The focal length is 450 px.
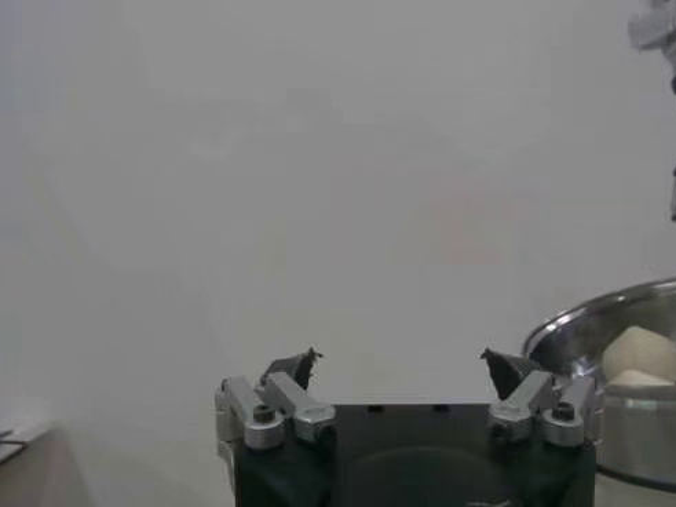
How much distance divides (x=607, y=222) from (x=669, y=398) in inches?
17.95

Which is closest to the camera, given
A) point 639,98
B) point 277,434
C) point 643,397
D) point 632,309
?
point 277,434

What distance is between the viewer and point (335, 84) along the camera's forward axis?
64.9 cm

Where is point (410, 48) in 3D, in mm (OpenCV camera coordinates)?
(106, -293, 642)

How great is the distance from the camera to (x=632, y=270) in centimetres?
65.3

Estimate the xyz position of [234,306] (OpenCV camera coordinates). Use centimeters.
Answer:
(-14.8, 7.7, 67.2)

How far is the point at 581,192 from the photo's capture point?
649 millimetres

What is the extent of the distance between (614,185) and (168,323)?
691mm

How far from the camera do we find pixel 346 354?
0.675 m

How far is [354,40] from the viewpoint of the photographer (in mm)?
644

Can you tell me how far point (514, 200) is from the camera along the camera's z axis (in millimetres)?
654

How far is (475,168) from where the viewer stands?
0.651m

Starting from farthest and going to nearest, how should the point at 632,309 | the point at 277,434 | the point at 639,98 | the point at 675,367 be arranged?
the point at 639,98
the point at 632,309
the point at 675,367
the point at 277,434

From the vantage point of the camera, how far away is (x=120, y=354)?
2.228ft

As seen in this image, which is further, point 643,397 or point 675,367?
point 675,367

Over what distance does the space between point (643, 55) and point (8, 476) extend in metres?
1.115

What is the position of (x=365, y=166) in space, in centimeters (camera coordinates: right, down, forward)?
(4.1, -12.6, 65.5)

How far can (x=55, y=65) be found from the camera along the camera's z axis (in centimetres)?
65.7

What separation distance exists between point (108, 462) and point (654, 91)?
3.216 feet

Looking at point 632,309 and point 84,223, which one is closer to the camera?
point 632,309

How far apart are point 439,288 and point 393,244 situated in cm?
9.6

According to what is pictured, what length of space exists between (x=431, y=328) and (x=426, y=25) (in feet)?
1.445

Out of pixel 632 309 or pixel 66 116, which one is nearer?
pixel 632 309
